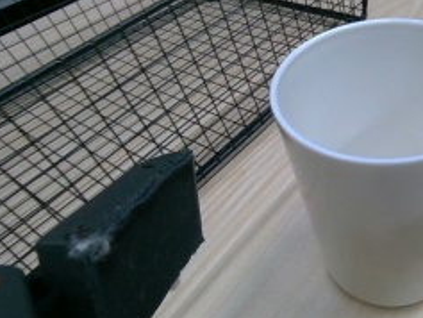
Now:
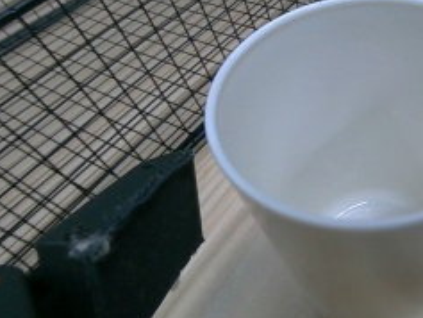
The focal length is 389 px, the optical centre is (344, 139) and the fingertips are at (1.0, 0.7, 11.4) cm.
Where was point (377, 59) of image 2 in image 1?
[394, 71]
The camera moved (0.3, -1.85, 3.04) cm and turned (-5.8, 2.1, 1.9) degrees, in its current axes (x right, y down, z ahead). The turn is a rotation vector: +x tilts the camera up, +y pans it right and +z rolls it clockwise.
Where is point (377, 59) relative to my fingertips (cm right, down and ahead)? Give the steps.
In image 1: (394, 71)
Lens distortion: small
Without the rotation = (394, 71) rotated by (5.8, -2.1, -1.9) degrees = (378, 28)
Parallax in y = 28 - 59 = -31 px
Pixels from centre = 28 - 139 = -111 px
Depth = (focal length · move down - pixels from centre · move ahead) / parallax = (389 · (-1.85) - (-111) · 3.04) / (-31) = (-719.65 - (-337.44)) / (-31) = -382.21 / (-31) = 12.3 cm
Right of the camera = (x - centre x) · depth / focal length = (377 - 344) · 12.3 / 389 = 1.0 cm
Down from the camera = (y - centre y) · depth / focal length = (59 - 139) · 12.3 / 389 = -2.5 cm
Offset = (right, down, depth) - fingertips = (1.0, -2.5, 12.3) - (1.0, 0.7, 11.4) = (0.0, -3.2, 0.9) cm
Would the fingertips close on that exact spot? no
